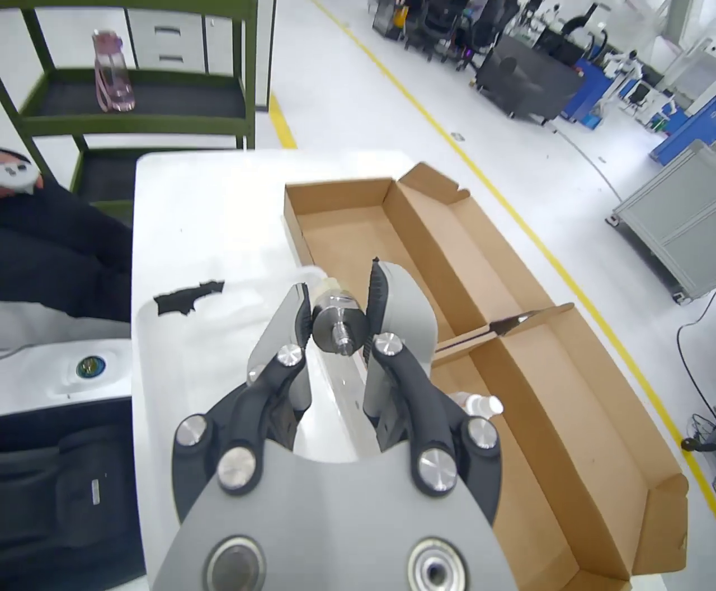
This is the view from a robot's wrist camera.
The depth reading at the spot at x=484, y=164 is 79.3 inches.
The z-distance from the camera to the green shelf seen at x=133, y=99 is 30.7 inches.
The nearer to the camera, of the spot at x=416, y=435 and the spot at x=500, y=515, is the spot at x=416, y=435.
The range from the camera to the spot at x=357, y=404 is 11.7 inches.
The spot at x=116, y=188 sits 35.8 inches from the camera.
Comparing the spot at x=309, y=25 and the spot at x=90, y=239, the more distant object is the spot at x=309, y=25.
